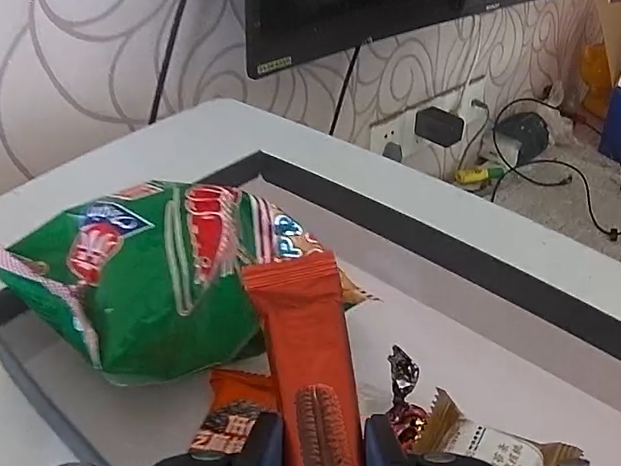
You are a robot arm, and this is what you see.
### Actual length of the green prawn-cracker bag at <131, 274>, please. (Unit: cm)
~10.5 cm

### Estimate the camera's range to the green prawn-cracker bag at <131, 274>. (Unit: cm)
~18.4 cm

